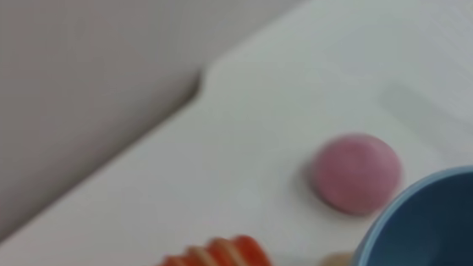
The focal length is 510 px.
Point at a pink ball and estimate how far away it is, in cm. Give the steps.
Position in the image: (357, 169)
Opposite edges: (335, 206), (377, 139)
Apparent size = sqrt((377 - 335)^2 + (206 - 139)^2) = 79 px
Real size: about 5.8 cm
Depth = focal length * real size / apparent size = 510 * 5.8 / 79 = 37.4 cm
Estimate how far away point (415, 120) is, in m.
0.474
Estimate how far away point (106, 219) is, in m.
0.361
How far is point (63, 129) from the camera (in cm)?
37.2
